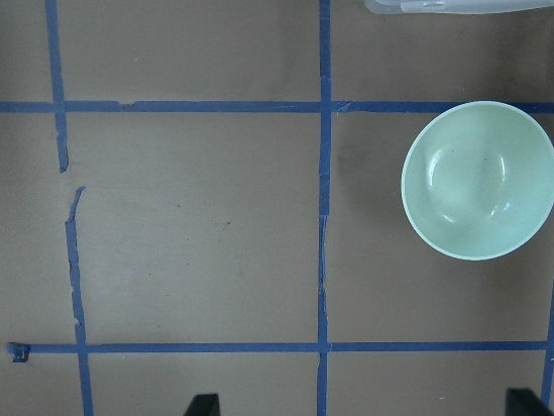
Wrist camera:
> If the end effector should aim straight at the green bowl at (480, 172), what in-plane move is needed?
right: 137 mm, then up: 83 mm
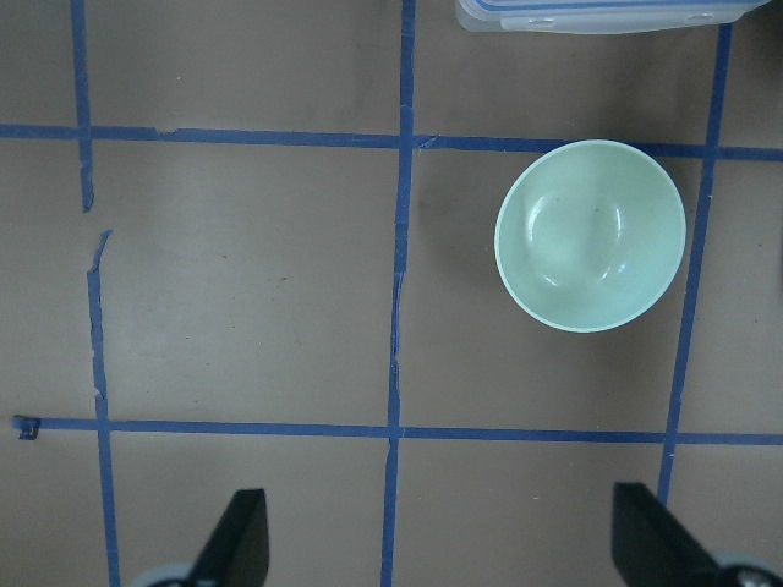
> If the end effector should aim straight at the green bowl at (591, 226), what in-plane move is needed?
right: 144 mm, then up: 78 mm
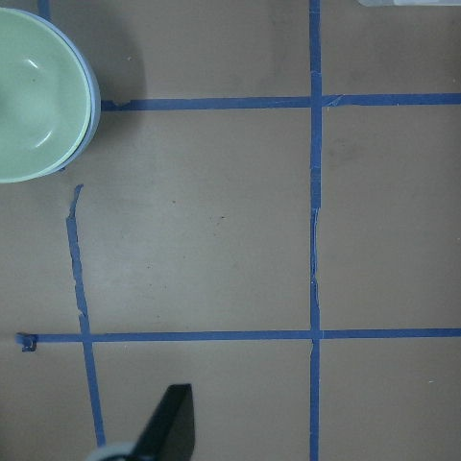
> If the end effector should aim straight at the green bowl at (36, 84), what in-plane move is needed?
left: 248 mm, then up: 164 mm
